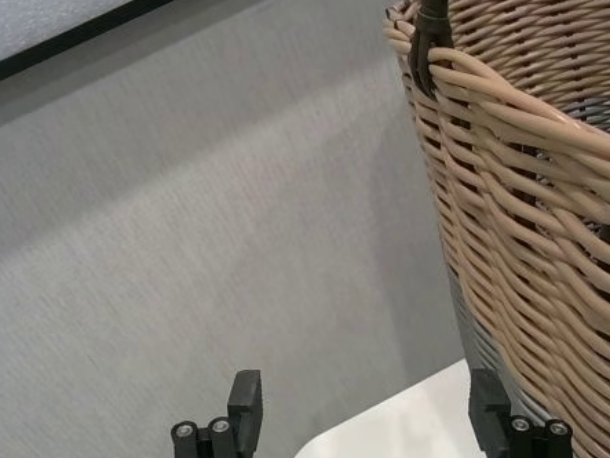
Prompt: how far between the point at (291, 48) and the point at (305, 72)
[inches] Number only.
Response: 0.9

Prompt: Compare the point at (193, 346) with the point at (554, 226): which one is closer to the camera?
Response: point at (554, 226)

Prompt: Estimate how far from the lens the point at (305, 72) is. [inches] Number only.
Response: 19.1

Prompt: How far into the scene is the point at (291, 48), counting from the camera (inches)? Number only.
Response: 18.6

